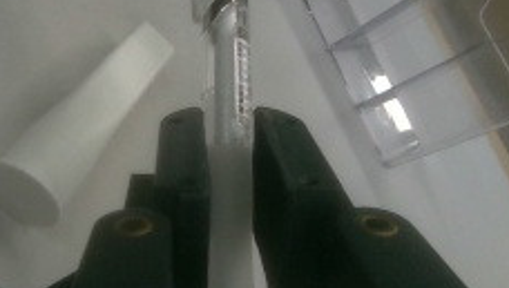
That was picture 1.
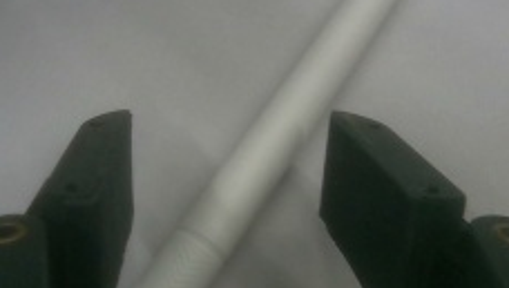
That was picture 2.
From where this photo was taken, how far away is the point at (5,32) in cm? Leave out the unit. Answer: 13.3
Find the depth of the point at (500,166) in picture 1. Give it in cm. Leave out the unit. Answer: 45.1
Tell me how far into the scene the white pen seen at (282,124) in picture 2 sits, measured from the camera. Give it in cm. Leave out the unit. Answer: 12.0
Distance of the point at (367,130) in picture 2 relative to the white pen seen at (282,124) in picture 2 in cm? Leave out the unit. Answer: 3.5
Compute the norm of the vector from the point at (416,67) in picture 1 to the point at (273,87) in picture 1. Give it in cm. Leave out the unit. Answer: 8.5
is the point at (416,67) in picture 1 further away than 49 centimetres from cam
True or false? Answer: False.
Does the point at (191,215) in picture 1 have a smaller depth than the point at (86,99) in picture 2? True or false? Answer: True.
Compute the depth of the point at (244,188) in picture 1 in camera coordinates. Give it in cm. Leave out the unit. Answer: 8.7
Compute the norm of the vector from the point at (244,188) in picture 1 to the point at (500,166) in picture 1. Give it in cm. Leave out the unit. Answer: 42.0
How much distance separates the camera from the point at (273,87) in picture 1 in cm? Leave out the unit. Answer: 26.7
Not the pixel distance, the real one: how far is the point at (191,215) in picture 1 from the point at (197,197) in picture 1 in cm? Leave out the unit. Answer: 0.3
